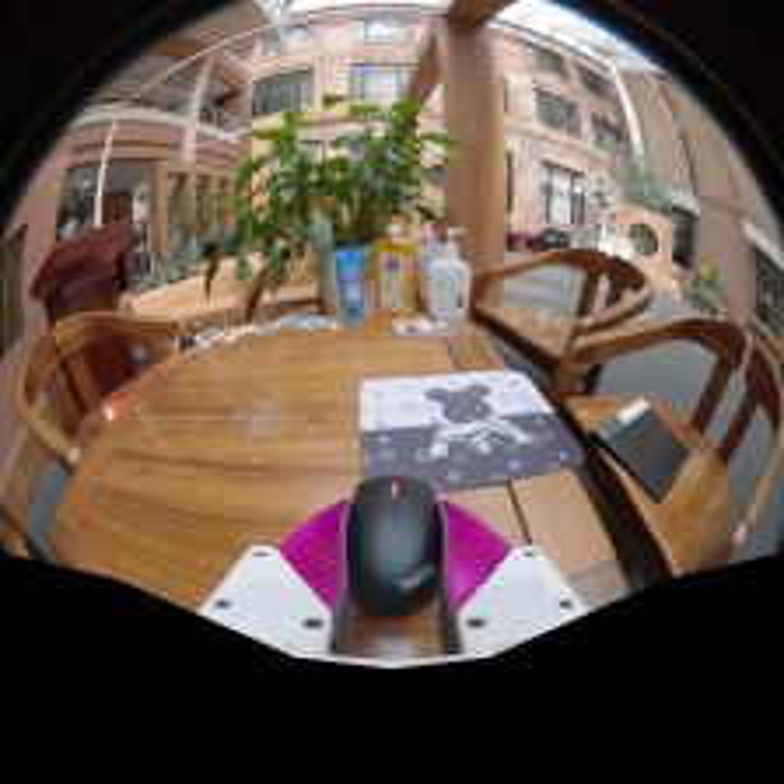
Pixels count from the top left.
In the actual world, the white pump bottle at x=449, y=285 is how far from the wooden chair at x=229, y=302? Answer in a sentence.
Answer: The estimated distance from the wooden chair at x=229, y=302 to the white pump bottle at x=449, y=285 is 1.604 meters.
